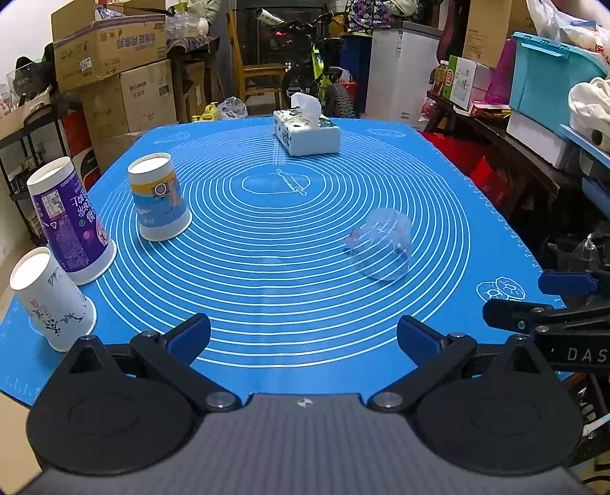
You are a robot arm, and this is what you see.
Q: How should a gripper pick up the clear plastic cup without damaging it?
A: Grip it gently by its sides, since thin plastic can be crushed easily.
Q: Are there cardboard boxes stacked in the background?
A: Yes, on the left.
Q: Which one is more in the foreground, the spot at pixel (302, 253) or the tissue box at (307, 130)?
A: the spot at pixel (302, 253)
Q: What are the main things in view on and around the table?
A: There are three upside-down paper cups, a clear plastic cup and a tissue box on a blue mat, with cardboard boxes, a chair, a bicycle and a teal storage bin around it.
